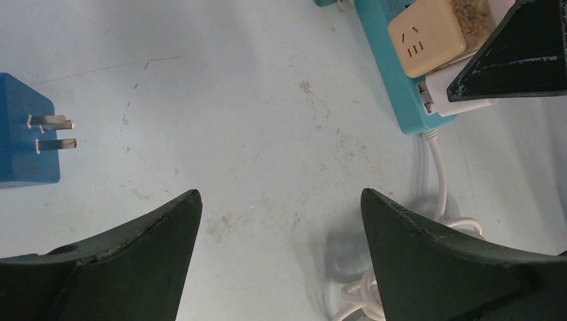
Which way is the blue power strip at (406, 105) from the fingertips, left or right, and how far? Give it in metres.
Right: 0.124 metres
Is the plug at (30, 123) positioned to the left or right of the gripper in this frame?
Left
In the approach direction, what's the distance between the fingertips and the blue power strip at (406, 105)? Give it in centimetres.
14.3 centimetres
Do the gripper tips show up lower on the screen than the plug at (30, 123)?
Yes
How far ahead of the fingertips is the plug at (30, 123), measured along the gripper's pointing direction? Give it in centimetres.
4.5 centimetres
